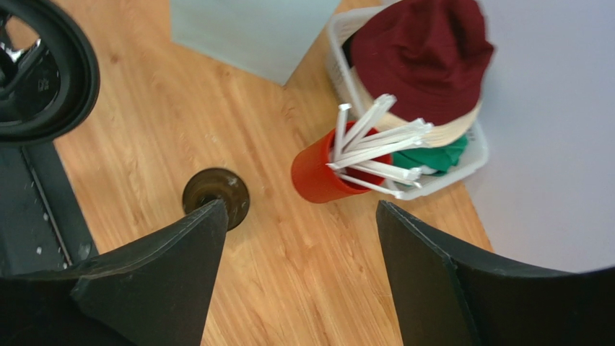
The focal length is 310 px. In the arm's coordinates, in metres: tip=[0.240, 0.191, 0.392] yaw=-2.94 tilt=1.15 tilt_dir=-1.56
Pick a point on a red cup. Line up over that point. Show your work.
Red cup: at (321, 187)
Spot straight below the gripper: (208, 232)
Gap right in the image ≈ 0.153 m
Gap up in the image ≈ 0.067 m
Image right, in the arm's axes = (cos(yaw), sin(yaw)) = (cos(-2.94), sin(-2.94)) = (-0.980, -0.200)
Image up, in the arm's axes = (-sin(yaw), cos(yaw)) = (0.200, -0.980)
Move = gap right × image right + gap up × image up = 0.153 × (-0.980, -0.200) + 0.067 × (0.200, -0.980) = (-0.137, -0.096) m
Goal = tip + move = (0.240, 0.191) + (-0.137, -0.096) = (0.103, 0.095) m
Distance to move = √((-0.137)² + (-0.096)²) = 0.167 m
Lined up before the move (within 0.02 m)? 0.167 ≥ 0.02, so no
